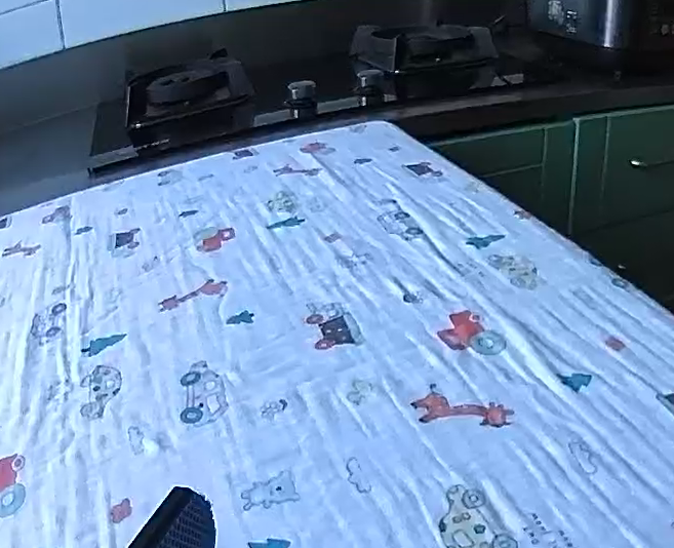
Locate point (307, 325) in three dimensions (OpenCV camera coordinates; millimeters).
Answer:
(-19, 32, 399)

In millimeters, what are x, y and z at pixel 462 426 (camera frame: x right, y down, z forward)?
(61, 76, 305)

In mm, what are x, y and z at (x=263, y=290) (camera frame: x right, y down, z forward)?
(-52, 11, 442)

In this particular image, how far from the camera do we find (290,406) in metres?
0.34

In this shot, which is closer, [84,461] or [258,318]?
[84,461]

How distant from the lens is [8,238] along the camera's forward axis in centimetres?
59.7

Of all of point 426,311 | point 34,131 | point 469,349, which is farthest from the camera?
point 34,131

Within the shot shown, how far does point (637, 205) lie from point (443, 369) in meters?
0.85

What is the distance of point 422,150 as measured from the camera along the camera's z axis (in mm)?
657

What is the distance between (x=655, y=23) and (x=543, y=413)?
902 millimetres

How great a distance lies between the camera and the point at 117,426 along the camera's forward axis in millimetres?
336

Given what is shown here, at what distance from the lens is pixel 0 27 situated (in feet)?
3.41

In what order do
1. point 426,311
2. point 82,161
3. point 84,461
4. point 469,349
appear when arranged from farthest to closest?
point 82,161, point 426,311, point 469,349, point 84,461

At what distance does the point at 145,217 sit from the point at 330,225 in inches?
7.50

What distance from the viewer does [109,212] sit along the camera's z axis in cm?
60.9

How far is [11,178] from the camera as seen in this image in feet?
2.72

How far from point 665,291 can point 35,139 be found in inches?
48.77

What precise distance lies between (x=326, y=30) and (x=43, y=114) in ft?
1.96

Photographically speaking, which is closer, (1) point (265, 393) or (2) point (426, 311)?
(1) point (265, 393)

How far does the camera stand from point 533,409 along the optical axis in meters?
0.31

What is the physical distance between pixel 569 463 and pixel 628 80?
0.89 m

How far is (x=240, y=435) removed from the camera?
319 mm
